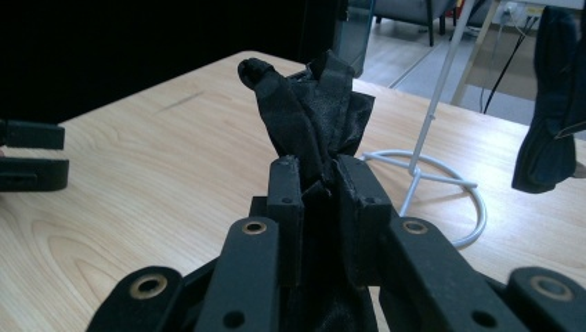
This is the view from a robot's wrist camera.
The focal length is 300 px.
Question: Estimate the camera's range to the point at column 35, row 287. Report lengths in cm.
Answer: About 21.3 cm.

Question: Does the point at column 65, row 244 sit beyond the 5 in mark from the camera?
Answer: Yes.

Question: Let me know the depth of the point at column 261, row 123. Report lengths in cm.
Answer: About 39.7 cm.

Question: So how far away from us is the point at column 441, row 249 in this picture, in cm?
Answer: About 6.2 cm.

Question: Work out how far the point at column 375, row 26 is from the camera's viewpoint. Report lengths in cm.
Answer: About 333.9 cm.

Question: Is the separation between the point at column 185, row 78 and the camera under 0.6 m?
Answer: Yes.

